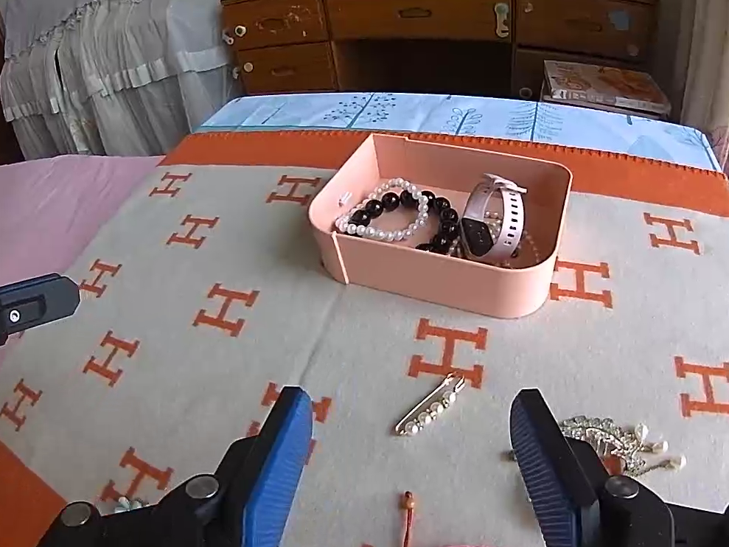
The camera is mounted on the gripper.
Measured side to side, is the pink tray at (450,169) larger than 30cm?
nope

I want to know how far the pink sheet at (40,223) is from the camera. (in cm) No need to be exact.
around 64cm

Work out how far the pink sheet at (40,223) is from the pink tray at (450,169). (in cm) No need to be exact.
around 77cm

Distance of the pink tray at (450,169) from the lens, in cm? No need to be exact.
around 40cm

